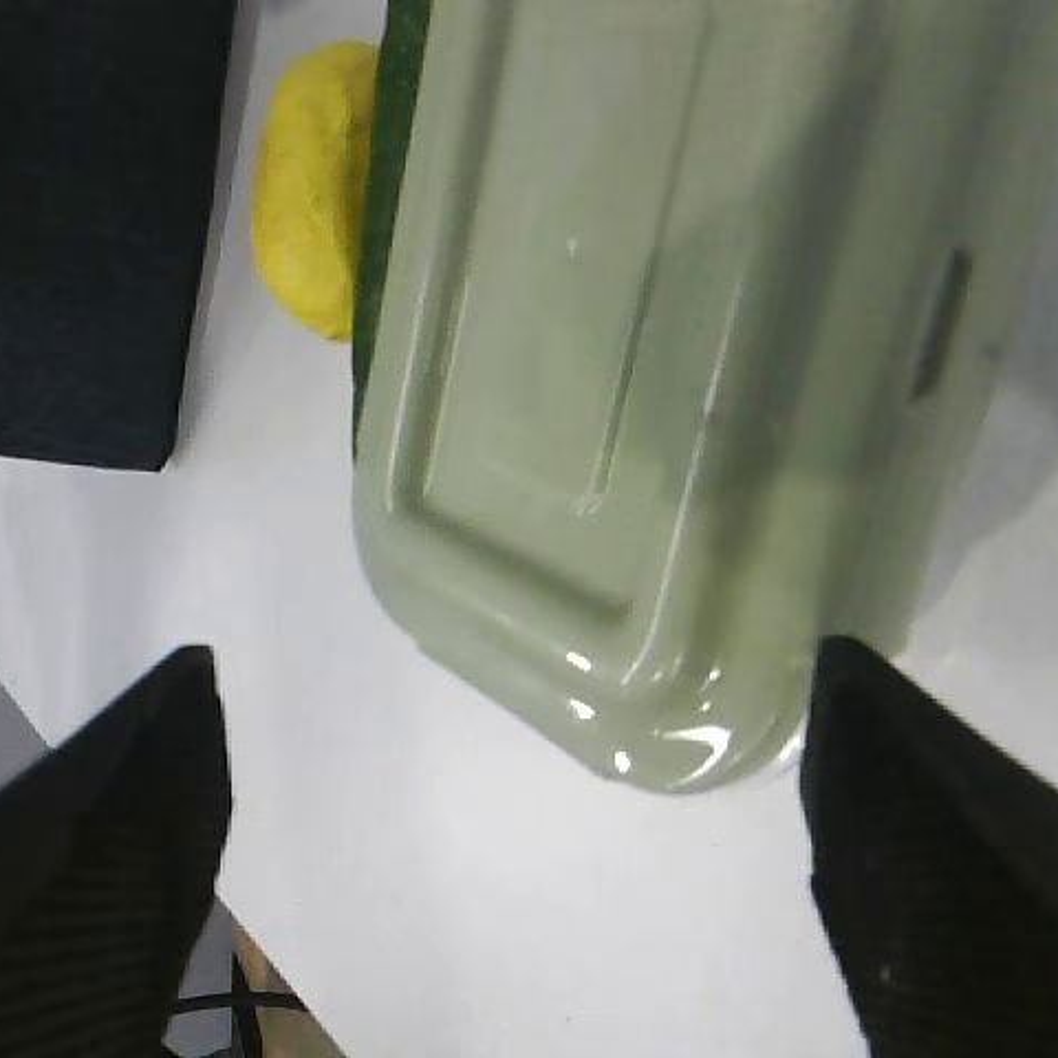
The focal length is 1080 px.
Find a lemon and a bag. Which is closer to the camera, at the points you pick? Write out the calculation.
Lemon: pixel (316, 155), depth ~ 24.7 cm
Bag: pixel (12, 153), depth ~ 31.1 cm
Compare the depths: 24.7 < 31.1
Closer: lemon
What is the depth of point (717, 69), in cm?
13.9
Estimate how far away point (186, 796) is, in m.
0.106
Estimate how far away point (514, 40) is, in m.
0.168
